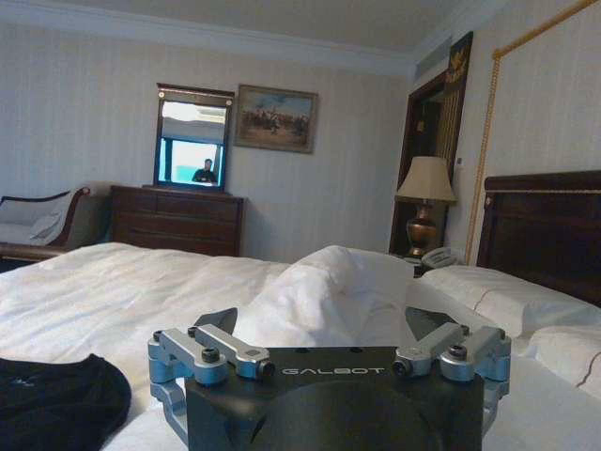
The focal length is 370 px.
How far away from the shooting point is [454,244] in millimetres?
2533

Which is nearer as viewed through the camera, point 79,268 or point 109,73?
point 79,268

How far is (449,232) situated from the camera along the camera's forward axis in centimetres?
261.1

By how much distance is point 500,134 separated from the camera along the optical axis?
2.131 metres

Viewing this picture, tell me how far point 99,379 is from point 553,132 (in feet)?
6.591

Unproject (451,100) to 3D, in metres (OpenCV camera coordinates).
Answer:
(1.109, -0.965, 2.744)

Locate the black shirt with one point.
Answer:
[56,399]

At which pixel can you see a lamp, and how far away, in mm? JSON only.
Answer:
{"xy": [424, 203], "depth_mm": 2533}

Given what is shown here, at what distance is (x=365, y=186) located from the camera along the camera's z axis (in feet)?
12.363

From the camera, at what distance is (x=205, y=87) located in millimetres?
3527

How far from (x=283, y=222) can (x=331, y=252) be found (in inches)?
118.85

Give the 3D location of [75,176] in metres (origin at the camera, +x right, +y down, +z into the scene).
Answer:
(-2.149, -0.511, 3.504)

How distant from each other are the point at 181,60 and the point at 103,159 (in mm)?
1191

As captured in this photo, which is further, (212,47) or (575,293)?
(212,47)

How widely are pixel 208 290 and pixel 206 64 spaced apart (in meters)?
2.945

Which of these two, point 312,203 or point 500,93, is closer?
point 500,93

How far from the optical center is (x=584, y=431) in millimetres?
713

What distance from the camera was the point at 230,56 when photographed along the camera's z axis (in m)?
3.518

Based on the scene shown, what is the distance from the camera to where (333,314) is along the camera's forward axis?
1.406 feet
